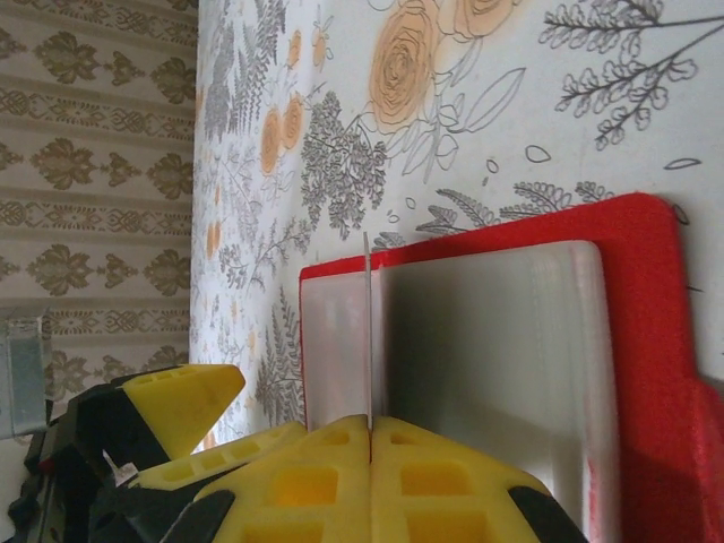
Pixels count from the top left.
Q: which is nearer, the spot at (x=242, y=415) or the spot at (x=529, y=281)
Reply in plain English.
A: The spot at (x=529, y=281), I think.
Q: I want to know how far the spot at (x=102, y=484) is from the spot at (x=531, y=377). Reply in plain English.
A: Estimated: 18.9 cm.
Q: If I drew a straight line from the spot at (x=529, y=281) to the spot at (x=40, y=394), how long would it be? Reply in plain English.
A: ~17.0 cm
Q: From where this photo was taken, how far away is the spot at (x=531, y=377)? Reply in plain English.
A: Somewhere near 8.7 cm.
